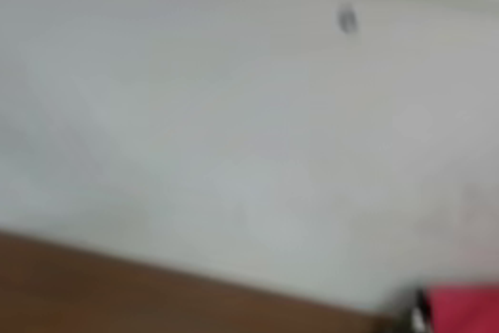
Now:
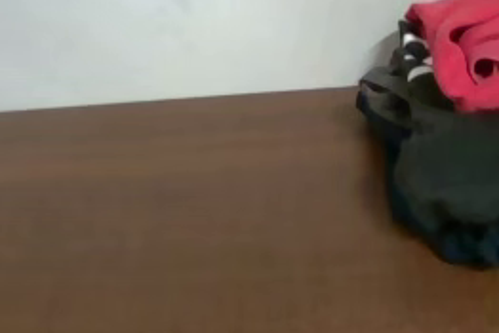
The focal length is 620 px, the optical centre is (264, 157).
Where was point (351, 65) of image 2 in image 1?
[368, 294]
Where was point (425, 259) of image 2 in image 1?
out of view
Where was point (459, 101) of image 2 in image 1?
out of view
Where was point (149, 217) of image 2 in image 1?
out of view
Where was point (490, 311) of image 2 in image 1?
out of view
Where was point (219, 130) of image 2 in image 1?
out of view
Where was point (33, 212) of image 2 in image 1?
out of view
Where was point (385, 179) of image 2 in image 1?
out of view
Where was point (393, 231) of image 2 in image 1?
out of view
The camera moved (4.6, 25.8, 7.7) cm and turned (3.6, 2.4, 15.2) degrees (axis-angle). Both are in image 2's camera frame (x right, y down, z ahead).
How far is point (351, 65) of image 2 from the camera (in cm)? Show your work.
Match in image 1: (368, 294)
Lens distortion: small
With the camera's turn undone = (368, 294) rotated by (-3.6, -2.4, -15.2) degrees = (381, 305)
Parallax in y = 305 − 65 = 240 px
Pixels from centre = 305 − 157 = 148 px
Depth = (focal length × move down − pixels from centre × move ahead) ÷ parallax = (620 × 25.8 − 148 × 7.7) ÷ 240 = (15996 − 1139.6) ÷ 240 = 14856.4 ÷ 240 = 61.9 cm
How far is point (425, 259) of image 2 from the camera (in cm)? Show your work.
Match in image 1: out of view, so can't triangulate
Estimated depth ≈ 37.8 cm
